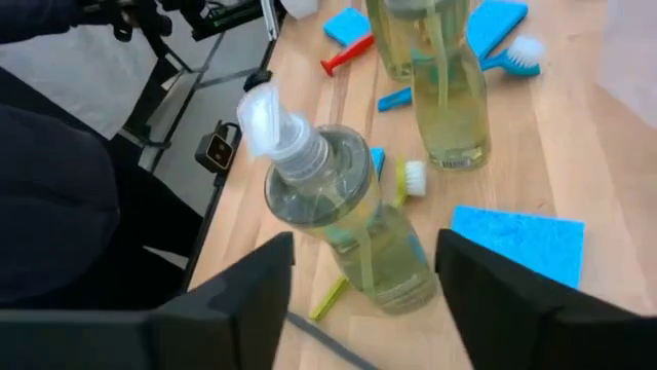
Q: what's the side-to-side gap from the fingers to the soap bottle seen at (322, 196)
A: Left 1.4 cm
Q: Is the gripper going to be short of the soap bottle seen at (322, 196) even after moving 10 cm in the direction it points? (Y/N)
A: N
